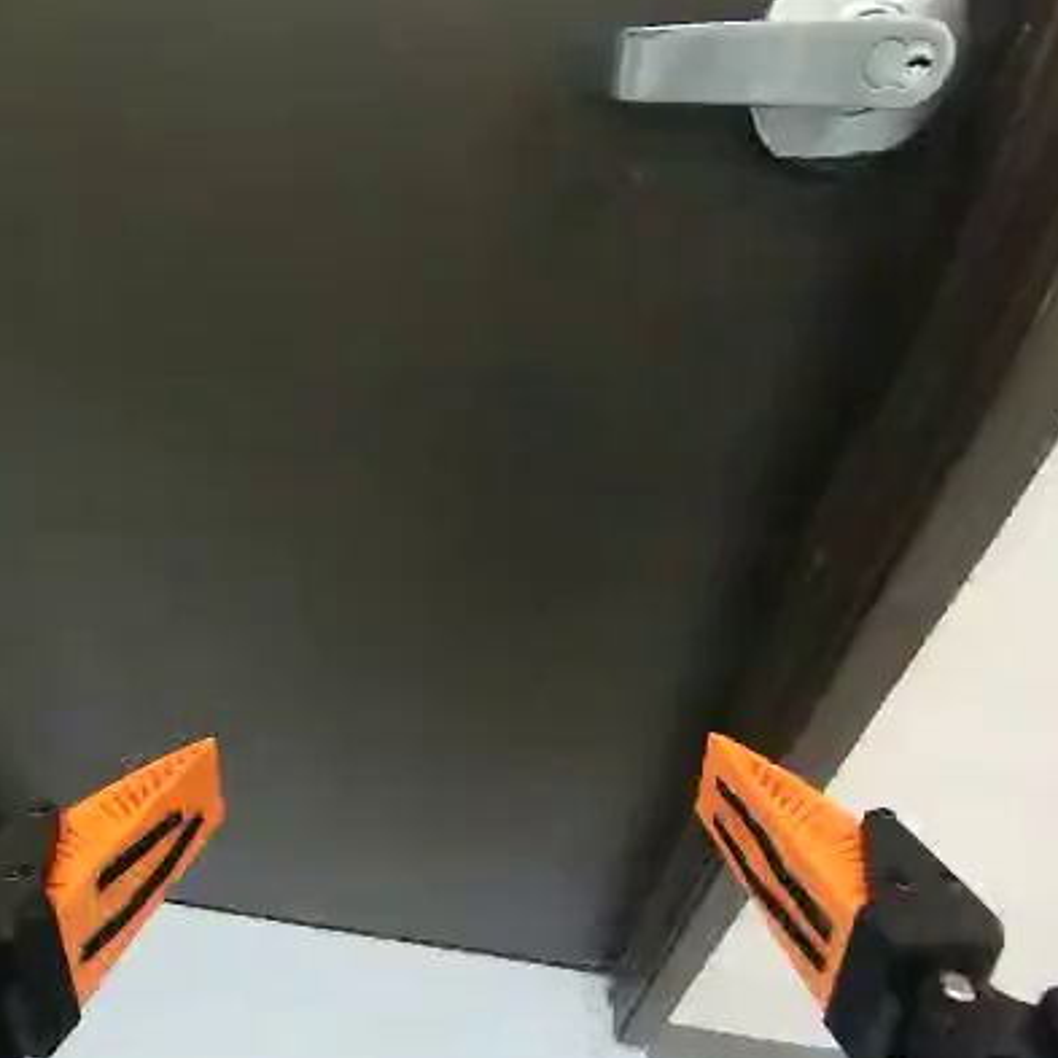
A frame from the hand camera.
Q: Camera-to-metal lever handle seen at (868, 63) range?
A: Approximately 226 millimeters.
